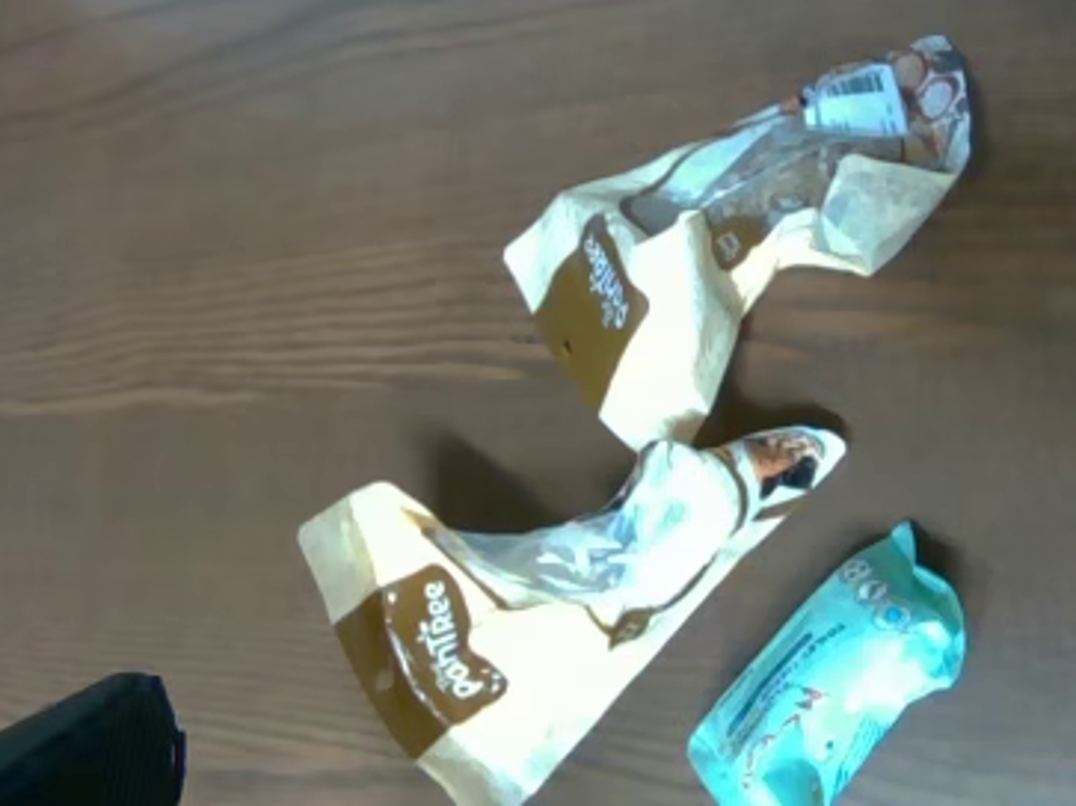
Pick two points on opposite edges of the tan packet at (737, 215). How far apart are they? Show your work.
Real size ≈ 22.0 cm
Edges: (568, 366), (940, 36)
Size in pixels = √((940 - 568)² + (366 - 36)²) = 497 px
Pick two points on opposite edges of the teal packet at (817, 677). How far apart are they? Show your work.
Real size ≈ 5.1 cm
Edges: (775, 640), (881, 734)
Size in pixels = √((881 - 775)² + (734 - 640)²) = 142 px
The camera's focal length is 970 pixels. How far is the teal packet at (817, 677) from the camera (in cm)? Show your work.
Depth = focal length × real size / size in pixels = 970 × 5.1 / 142 = 34.8 cm
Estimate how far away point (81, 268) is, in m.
0.600
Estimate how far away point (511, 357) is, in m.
0.470
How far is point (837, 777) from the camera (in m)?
0.349
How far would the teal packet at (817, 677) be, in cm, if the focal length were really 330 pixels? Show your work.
Depth = focal length × real size / size in pixels = 330 × 5.1 / 142 = 11.9 cm
